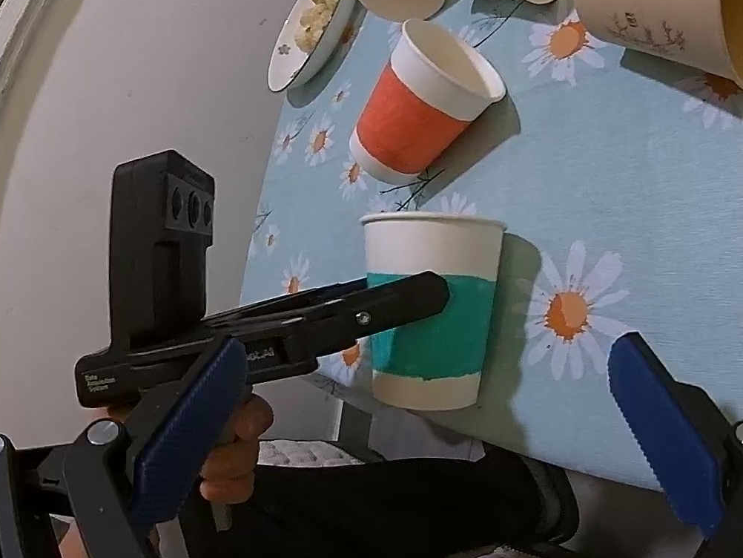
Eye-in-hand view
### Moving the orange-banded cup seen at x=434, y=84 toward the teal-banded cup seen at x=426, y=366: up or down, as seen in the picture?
down

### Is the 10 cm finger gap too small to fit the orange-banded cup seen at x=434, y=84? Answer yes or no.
no

